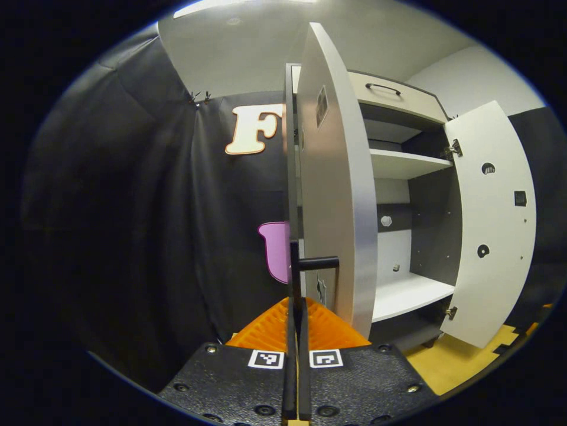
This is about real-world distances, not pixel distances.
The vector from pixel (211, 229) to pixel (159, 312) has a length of 41.1 centimetres.
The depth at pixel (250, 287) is 71.4 centimetres.
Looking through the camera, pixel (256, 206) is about 72.0 centimetres away.
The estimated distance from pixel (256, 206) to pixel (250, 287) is 37.3 centimetres.
